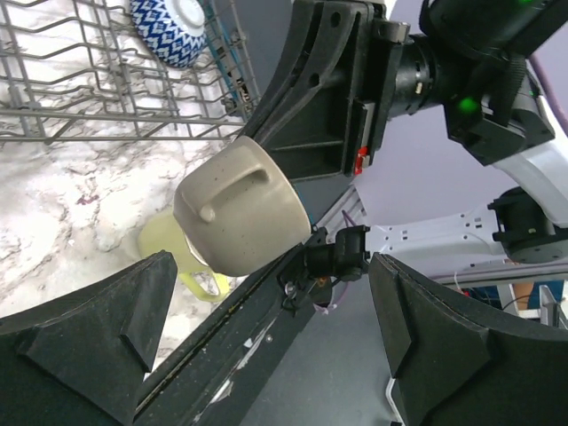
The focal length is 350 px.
Prompt: How far away does the surface at (194,117) sit from the point where this was shot?
Response: Estimated at 536 mm.

Prompt: How far away does the surface at (429,115) sit from the point where this was shot?
Response: Estimated at 756 mm.

Prompt: How far away does the surface at (519,190) sit from the point where this was shot?
Response: Estimated at 461 mm.

Prompt: How far away does the surface at (145,240) sit from the point where this was shot?
Response: Estimated at 406 mm.

Prompt: How far away does the surface at (28,117) sit from the point where this was shot?
Response: Estimated at 356 mm.

Prompt: How far away does the surface at (84,69) sit from the point where this was shot?
Response: Estimated at 408 mm.

